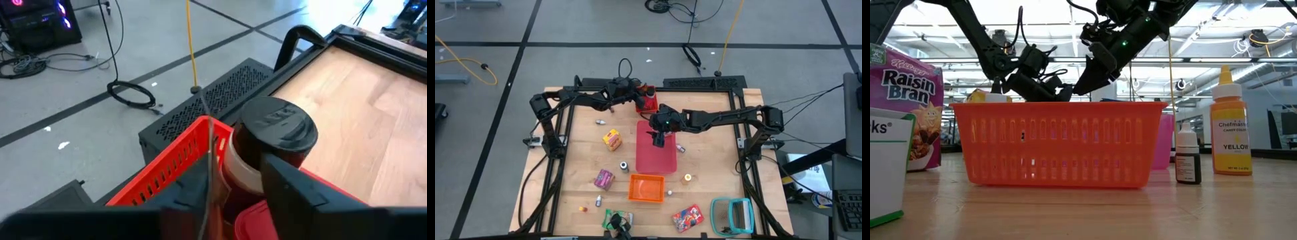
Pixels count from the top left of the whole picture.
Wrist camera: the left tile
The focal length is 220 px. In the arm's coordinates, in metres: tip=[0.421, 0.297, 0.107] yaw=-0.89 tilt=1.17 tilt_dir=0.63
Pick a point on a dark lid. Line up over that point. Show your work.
Dark lid: at (277, 130)
Going straight down, the gripper lands at: (235, 159)
Gap right in the image: about 0.019 m
Gap up in the image: about 0.009 m
Image right, in the arm's axes = (cos(yaw), sin(yaw)) = (cos(-0.89), sin(-0.89)) = (0.629, -0.777)
Image up, in the arm's axes = (-sin(yaw), cos(yaw)) = (0.777, 0.629)
Move = gap right * image right + gap up * image up = 0.019 * (0.629, -0.777) + 0.009 * (0.777, 0.629) = (0.019, -0.009) m
Target = tip + move = (0.421, 0.297) + (0.019, -0.009) = (0.440, 0.288) m
Distance to move = sqrt(0.019^2 + (-0.009)^2) = 0.021 m
Lined up before the move (within 0.02 m)? 0.021 >= 0.02, so no
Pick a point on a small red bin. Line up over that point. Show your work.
Small red bin: at (175, 165)
Going straight down, the gripper lands at: (235, 159)
Gap right in the image: about -0.036 m
Gap up in the image: about 0.034 m (as if seen from straight overhead; perspective puts the point's pixel below the landing spot)
Image right, in the arm's axes = (cos(yaw), sin(yaw)) = (cos(-0.89), sin(-0.89)) = (0.629, -0.777)
Image up, in the arm's axes = (-sin(yaw), cos(yaw)) = (0.777, 0.629)
Move = gap right * image right + gap up * image up = -0.036 * (0.629, -0.777) + 0.034 * (0.777, 0.629) = (0.004, 0.049) m
Target = tip + move = (0.421, 0.297) + (0.004, 0.049) = (0.425, 0.346) m
Distance to move = sqrt(0.004^2 + 0.049^2) = 0.049 m
Lined up before the move (within 0.02 m)? 0.049 >= 0.02, so no
